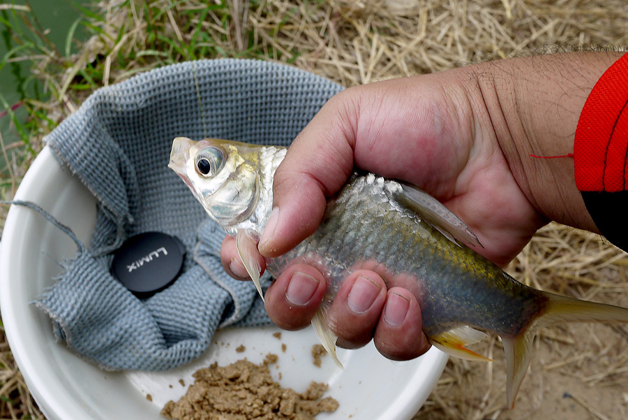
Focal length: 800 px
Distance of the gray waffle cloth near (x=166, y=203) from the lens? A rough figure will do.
532 millimetres.

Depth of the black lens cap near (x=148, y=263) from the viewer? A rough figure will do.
Approximately 512 millimetres.

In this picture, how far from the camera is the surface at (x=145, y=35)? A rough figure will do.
Close to 578 millimetres.

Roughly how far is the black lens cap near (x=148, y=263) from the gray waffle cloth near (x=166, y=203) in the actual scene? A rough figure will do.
Estimated: 44 millimetres.

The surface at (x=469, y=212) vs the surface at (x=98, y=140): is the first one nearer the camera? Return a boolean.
True

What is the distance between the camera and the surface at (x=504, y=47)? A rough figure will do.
619 millimetres or so.

